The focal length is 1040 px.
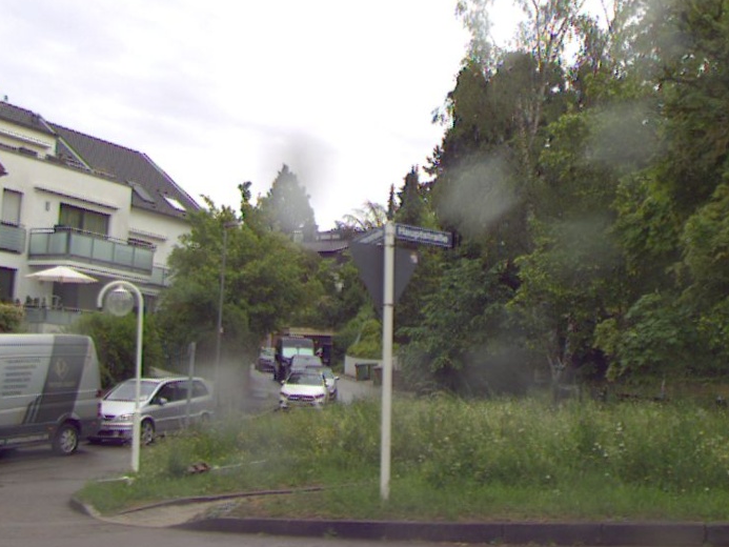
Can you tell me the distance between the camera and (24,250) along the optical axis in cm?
3917

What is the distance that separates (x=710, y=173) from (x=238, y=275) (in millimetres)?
29460

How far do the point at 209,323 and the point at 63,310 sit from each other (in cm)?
517

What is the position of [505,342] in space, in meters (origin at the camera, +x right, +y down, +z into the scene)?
(3.74, 1.79, 27.82)

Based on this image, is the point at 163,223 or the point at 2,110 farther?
the point at 163,223

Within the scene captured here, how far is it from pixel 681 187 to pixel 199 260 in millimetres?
30111

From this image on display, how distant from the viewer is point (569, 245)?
85.2 feet

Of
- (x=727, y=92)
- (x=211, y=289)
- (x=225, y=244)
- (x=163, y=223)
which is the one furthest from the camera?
(x=163, y=223)

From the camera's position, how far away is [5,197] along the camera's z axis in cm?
3875

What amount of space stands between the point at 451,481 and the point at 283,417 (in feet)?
25.9

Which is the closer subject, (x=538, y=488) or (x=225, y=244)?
(x=538, y=488)

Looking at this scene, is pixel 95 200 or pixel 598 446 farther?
pixel 95 200

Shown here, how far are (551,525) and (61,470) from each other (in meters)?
12.1

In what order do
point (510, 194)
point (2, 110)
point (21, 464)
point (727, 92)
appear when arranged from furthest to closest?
1. point (2, 110)
2. point (510, 194)
3. point (21, 464)
4. point (727, 92)

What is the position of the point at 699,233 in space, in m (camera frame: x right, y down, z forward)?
(3.50, -0.39, 11.02)

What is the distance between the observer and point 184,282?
37535mm

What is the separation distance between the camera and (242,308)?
3883cm

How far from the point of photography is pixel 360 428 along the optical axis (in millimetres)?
15601

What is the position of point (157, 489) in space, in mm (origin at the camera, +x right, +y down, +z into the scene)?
(-2609, 2604, 12763)

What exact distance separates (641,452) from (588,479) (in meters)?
0.79

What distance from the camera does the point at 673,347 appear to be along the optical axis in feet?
38.0

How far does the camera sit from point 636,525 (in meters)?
8.22

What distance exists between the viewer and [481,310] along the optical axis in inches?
1089
